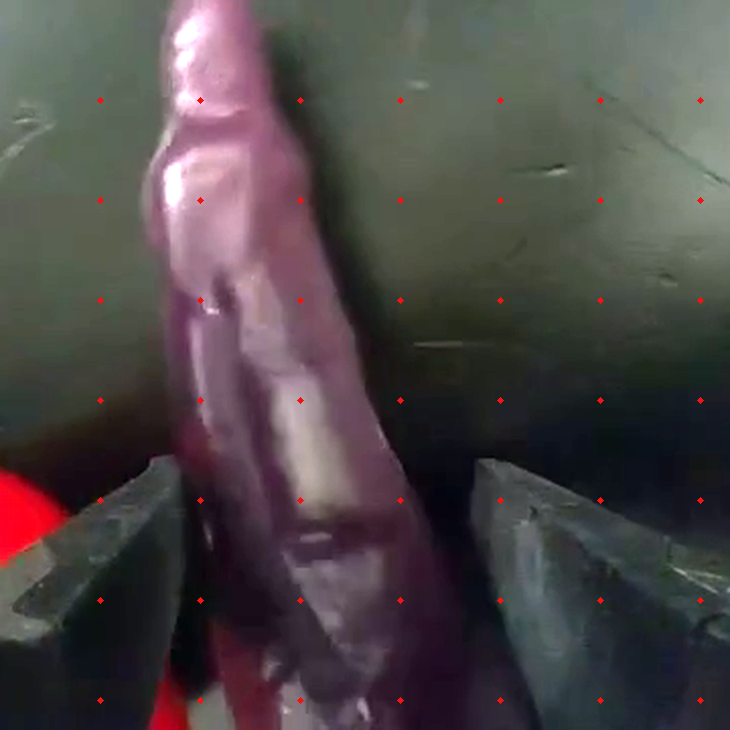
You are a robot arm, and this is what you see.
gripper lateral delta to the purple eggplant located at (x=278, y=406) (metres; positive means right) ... -0.009
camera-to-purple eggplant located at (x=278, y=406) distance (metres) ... 0.093
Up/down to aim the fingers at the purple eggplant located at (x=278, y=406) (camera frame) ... up
